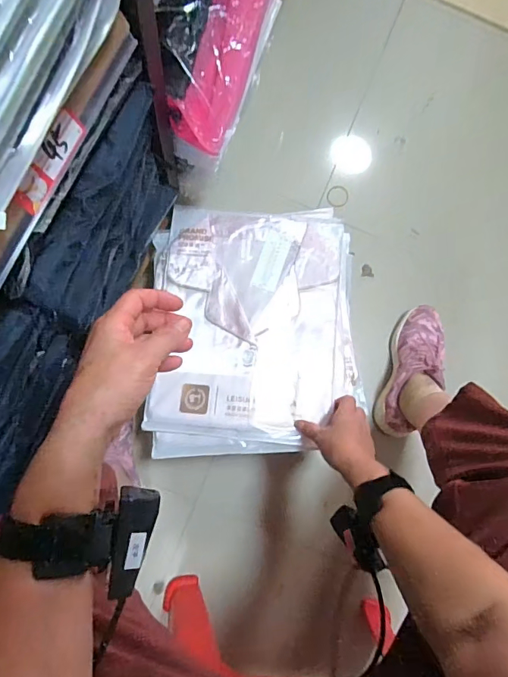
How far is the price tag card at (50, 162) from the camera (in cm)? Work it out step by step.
Opposite edges: (75, 117), (25, 210)
Actual span ≈ 8.5 cm
Span in the image = √((75 - 25)² + (210 - 117)²) = 106 px
Focal length ≈ 440 px
Distance = focal length × actual span / span in the image = 440 × 8.5 / 106 = 35.3 cm
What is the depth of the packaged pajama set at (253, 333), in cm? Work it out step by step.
Opposite edges: (253, 213), (253, 453)
Actual span ≈ 36.2 cm
Span in the image = 453 - 213 = 240 px
Distance = focal length × actual span / span in the image = 440 × 36.2 / 240 = 66.4 cm
